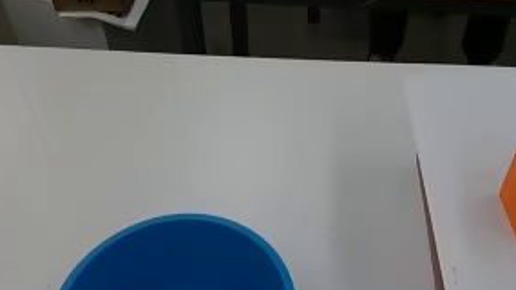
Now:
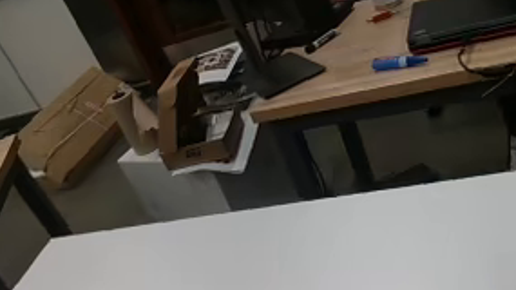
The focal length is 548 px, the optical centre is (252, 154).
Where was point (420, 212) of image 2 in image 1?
[300, 79]
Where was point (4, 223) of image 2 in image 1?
out of view
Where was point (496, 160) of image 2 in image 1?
hidden
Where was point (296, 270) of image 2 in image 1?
[196, 105]
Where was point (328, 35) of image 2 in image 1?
out of view
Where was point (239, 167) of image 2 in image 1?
[131, 24]
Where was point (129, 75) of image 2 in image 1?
out of view
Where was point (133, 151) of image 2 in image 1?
out of view
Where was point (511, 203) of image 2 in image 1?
[365, 84]
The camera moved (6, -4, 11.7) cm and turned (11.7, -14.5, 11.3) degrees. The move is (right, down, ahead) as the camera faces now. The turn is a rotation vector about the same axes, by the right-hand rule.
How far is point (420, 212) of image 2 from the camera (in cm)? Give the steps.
Same point in image 1: (300, 79)
Lens distortion: small
With the camera's turn undone = (300, 79) rotated by (-11.7, 14.5, -11.3) degrees = (439, 168)
Shift in y = 168 - 212 = -44 px
Pixels from centre = 168 - 154 = 14 px
Depth = (focal length · move down - pixels from centre · move ahead) / shift = (548 · (-4) - 14 · 11.7) / (-44) = (-2192 - 163.8) / (-44) = -2355.8 / (-44) = 53.5 cm
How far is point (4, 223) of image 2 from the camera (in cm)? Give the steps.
Same point in image 1: out of view, so can't triangulate
Depth ≈ 255.1 cm
